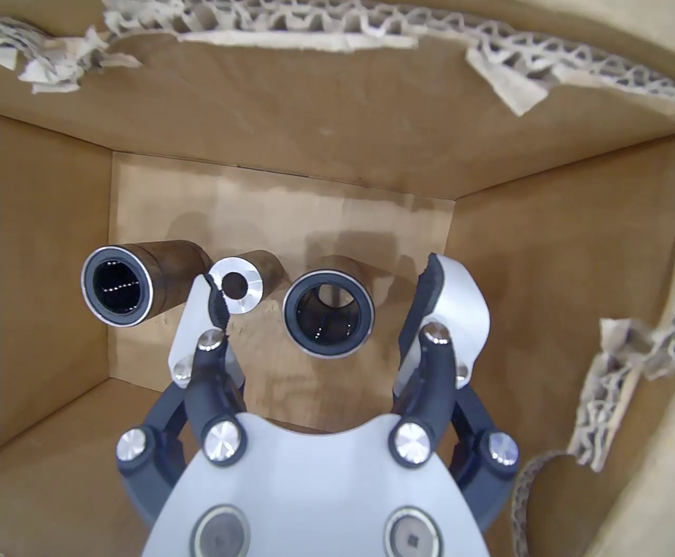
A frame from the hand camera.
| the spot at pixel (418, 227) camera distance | 0.19 meters |
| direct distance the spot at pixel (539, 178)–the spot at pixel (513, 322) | 0.06 meters |
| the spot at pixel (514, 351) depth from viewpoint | 0.10 meters |
